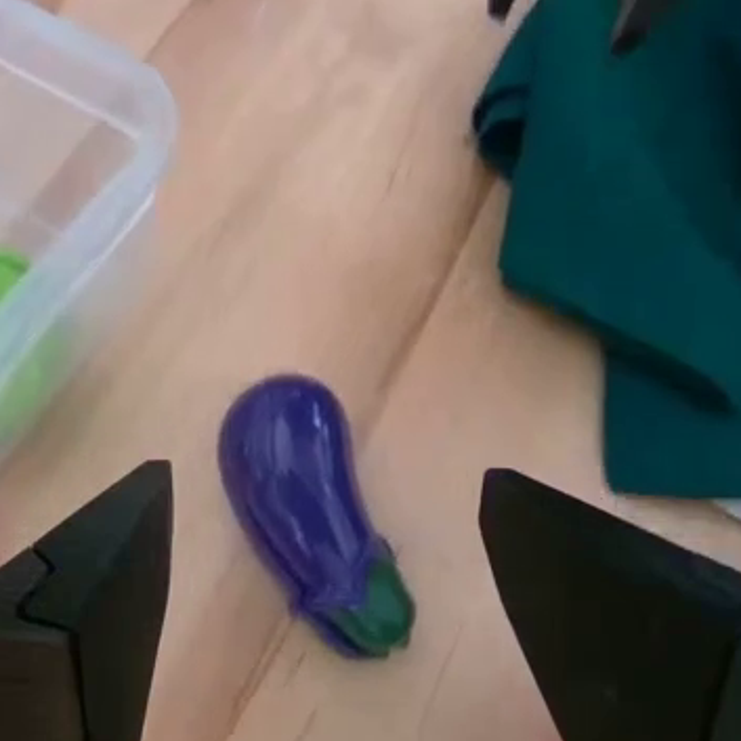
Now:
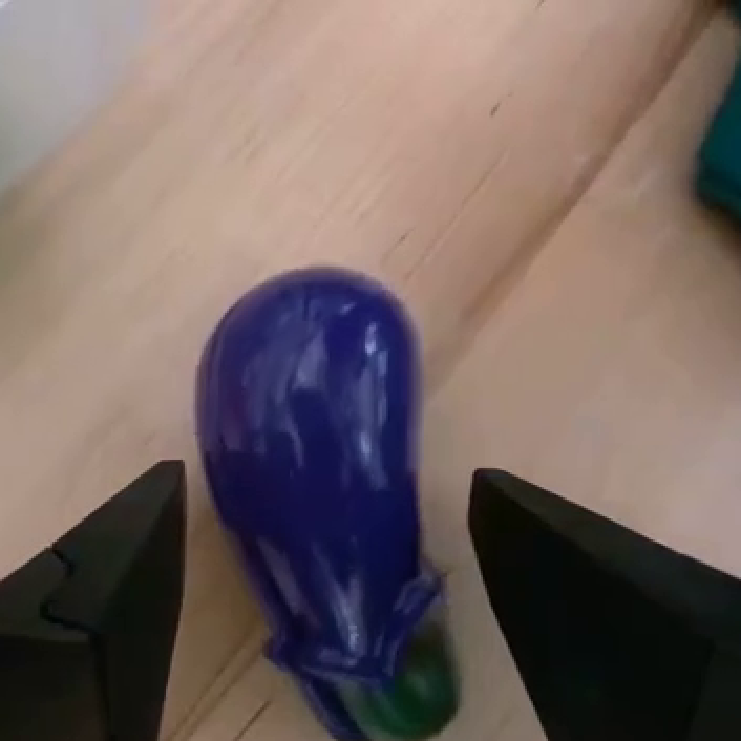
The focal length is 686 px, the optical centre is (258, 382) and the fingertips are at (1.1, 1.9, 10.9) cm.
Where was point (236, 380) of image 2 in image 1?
[240, 454]
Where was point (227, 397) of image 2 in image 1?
[239, 466]
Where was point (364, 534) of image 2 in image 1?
[336, 531]
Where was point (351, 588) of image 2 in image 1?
[332, 557]
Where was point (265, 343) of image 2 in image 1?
[251, 426]
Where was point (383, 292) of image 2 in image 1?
[317, 383]
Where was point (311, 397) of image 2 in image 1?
[286, 452]
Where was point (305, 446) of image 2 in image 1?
[289, 483]
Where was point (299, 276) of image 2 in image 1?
[264, 382]
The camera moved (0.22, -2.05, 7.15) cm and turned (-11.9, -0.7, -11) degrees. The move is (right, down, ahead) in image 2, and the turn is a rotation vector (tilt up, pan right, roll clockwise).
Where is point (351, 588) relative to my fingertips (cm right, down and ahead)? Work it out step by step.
Match in image 1: (332, 557)
Lens distortion: small
Corrected for the turn = (332, 557) rotated by (11.9, 0.7, 11) degrees = (318, 423)
Disparity in y = 423 - 588 = -165 px
Pixels from centre = 423 - 382 = 41 px
Depth = (focal length · move down - pixels from centre · move ahead) / disparity = (686 · (-2.05) - 41 · 7.15) / (-165) = (-1406.3 - 293.15) / (-165) = -1699.45 / (-165) = 10.3 cm
Right of the camera = (x - centre x) · depth / focal length = (351 - 258) · 10.3 / 686 = 1.4 cm
Down from the camera = (y - centre y) · depth / focal length = (588 - 382) · 10.3 / 686 = 3.1 cm
Offset = (right, down, depth) - fingertips = (1.4, 3.1, 10.3) - (1.1, 1.9, 10.9) = (0.3, 1.2, -0.6) cm
Would closing now pinch that exact spot? yes
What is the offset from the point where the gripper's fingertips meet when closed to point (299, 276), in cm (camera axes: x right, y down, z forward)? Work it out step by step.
Match in image 1: (264, 382)
Lens distortion: small
Corrected for the turn = (264, 382) rotated by (11.9, 0.7, 11) degrees = (286, 240)
Disparity in y = 240 - 276 = -36 px
Pixels from centre = 240 - 382 = -142 px
Depth = (focal length · move down - pixels from centre · move ahead) / disparity = (686 · (-2.05) - (-142) · 7.15) / (-36) = (-1406.3 - (-1015.3)) / (-36) = -391 / (-36) = 10.9 cm
Right of the camera = (x - centre x) · depth / focal length = (299 - 258) · 10.9 / 686 = 0.7 cm
Down from the camera = (y - centre y) · depth / focal length = (276 - 382) · 10.9 / 686 = -1.7 cm
Offset = (right, down, depth) - fingertips = (0.7, -1.7, 10.9) - (1.1, 1.9, 10.9) = (-0.4, -3.6, 0.0) cm
Would closing now pinch that exact spot? no
